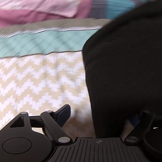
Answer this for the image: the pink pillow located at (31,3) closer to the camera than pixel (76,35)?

No.

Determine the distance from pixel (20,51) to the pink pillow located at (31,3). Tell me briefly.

I get 551 mm.

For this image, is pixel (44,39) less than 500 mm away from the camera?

Yes.

